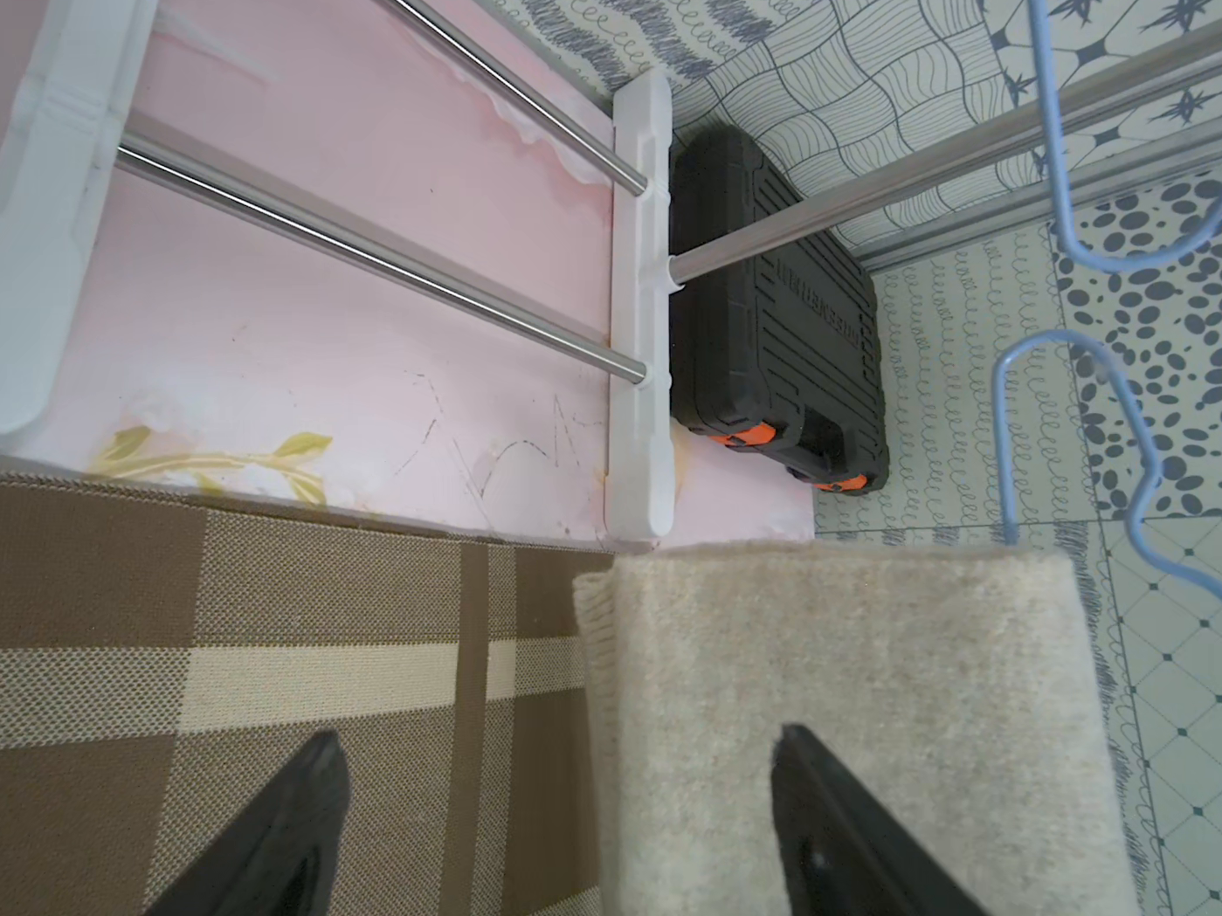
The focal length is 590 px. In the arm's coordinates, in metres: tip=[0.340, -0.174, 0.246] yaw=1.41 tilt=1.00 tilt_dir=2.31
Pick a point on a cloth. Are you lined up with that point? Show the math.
Cloth: pixel (38, 668)
Where the gripper would land, going straight down: (198, 653)
Offset right in the picture ≈ -0.052 m
Offset up in the picture ≈ -0.001 m
Picture right, in the arm's axes = (cos(yaw), sin(yaw)) = (cos(1.41), sin(1.41)) = (0.160, 0.987)
Picture up, in the arm's axes = (-sin(yaw), cos(yaw)) = (-0.987, 0.160)
Move = offset right × picture right + offset up × picture up = -0.052 × (0.160, 0.987) + (-0.001) × (-0.987, 0.160) = (-0.007, -0.051) m
Target = tip + move = (0.340, -0.174) + (-0.007, -0.051) = (0.333, -0.225) m
Length of the move = √((-0.007)² + (-0.051)²) = 0.051 m
Lined up (within 0.02 m)? 0.051 ≥ 0.02, so no
